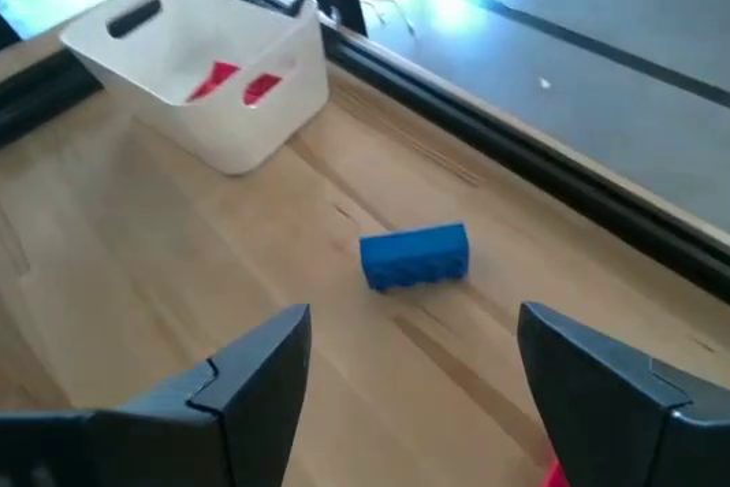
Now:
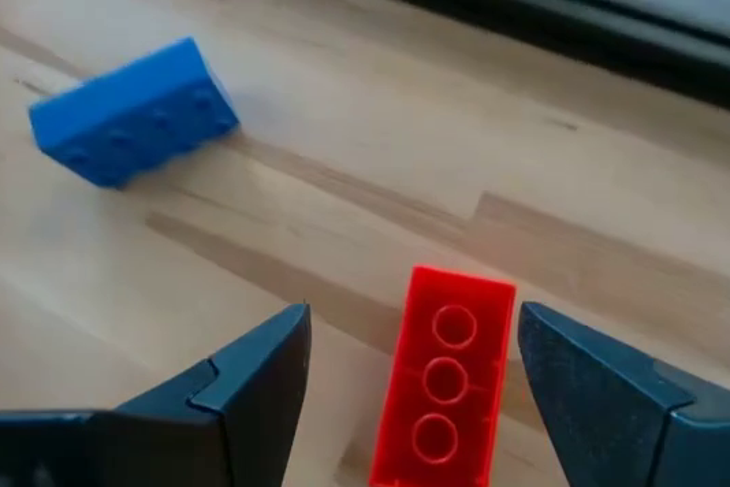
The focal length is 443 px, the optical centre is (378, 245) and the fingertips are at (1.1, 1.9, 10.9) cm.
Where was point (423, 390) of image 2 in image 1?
out of view
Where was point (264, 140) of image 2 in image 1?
[479, 289]
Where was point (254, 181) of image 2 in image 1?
[469, 314]
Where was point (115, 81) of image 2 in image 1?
[413, 236]
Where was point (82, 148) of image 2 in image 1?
[381, 269]
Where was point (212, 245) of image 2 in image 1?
[433, 349]
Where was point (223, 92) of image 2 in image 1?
[469, 257]
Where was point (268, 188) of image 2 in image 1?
[478, 322]
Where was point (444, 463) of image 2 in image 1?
out of view
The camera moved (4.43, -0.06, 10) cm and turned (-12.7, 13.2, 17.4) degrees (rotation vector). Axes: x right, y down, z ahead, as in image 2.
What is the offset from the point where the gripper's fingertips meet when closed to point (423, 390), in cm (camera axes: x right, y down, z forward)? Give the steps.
Same point in image 1: out of view, so can't triangulate
Depth by eye ≈ 12.7 cm
Right of the camera = (x - centre x) × depth / focal length = (423 - 378) × 12.7 / 443 = 1.3 cm
Down from the camera = (y - centre y) × depth / focal length = (390 - 245) × 12.7 / 443 = 4.2 cm
From the fingertips = (right, down, depth) - fingertips = (1.3, 4.2, 12.7) - (1.1, 1.9, 10.9) = (0.2, 2.3, 1.8) cm
Between the fingers? no
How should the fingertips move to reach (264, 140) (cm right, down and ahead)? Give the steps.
Same point in image 1: (479, 289)
Lens distortion: small
With the camera's turn undone = (479, 289) rotated by (12.7, -13.2, -17.4) degrees = (370, 175)
Shift in x = 370 - 264 = 106 px
Pixels from centre = 370 - 378 = -8 px
Depth = (focal length × move right - pixels from centre × move ahead) / shift = (443 × 4.43 - (-8) × 10) / 106 = (1962.49 - (-80)) / 106 = 2042.49 / 106 = 19.3 cm
Right of the camera = (x - centre x) × depth / focal length = (264 - 378) × 19.3 / 443 = -5.0 cm
Down from the camera = (y - centre y) × depth / focal length = (140 - 245) × 19.3 / 443 = -4.6 cm
From the fingertips = (right, down, depth) - fingertips = (-5.0, -4.6, 19.3) - (1.1, 1.9, 10.9) = (-6.1, -6.5, 8.4) cm
Between the fingers? no
